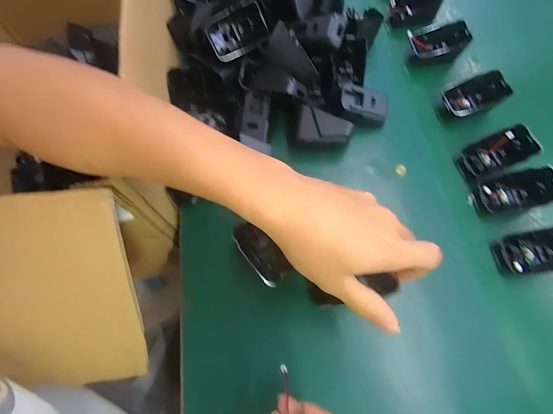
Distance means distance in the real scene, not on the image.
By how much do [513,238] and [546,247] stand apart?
0.097 feet

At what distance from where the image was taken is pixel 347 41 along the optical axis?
1.239ft

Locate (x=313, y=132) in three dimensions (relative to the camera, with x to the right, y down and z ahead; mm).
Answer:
(41, -83, 339)

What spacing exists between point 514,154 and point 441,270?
762 mm

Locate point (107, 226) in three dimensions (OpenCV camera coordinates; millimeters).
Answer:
(-132, 15, 237)

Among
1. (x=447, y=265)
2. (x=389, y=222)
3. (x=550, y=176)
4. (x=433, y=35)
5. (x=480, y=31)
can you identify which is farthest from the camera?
(x=447, y=265)

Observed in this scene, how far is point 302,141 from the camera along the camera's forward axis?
0.34 metres

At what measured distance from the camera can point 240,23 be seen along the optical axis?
14.79 inches

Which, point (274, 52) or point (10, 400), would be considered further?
point (274, 52)

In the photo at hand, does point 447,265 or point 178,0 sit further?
point 447,265

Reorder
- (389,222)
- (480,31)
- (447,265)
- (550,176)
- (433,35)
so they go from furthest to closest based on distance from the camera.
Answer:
(447,265) → (480,31) → (433,35) → (550,176) → (389,222)

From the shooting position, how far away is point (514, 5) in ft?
2.29

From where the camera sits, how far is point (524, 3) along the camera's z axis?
2.218ft

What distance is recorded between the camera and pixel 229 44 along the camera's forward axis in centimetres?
38.4

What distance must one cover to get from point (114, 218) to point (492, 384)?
1162 millimetres

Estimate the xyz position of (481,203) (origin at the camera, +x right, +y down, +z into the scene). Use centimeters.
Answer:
(23.0, -0.4, 33.9)

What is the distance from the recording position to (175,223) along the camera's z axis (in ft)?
1.15

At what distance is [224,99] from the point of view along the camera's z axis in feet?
1.19

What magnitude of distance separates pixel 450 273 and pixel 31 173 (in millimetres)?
1101

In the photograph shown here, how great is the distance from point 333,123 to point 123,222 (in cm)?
23.8

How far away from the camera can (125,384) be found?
1.221 ft

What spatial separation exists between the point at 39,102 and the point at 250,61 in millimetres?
242

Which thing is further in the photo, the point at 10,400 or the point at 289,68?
the point at 289,68
